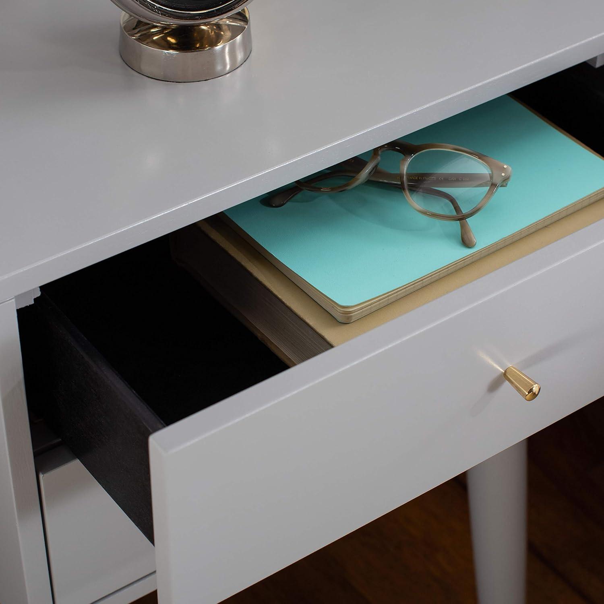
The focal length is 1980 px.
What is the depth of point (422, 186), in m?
1.08
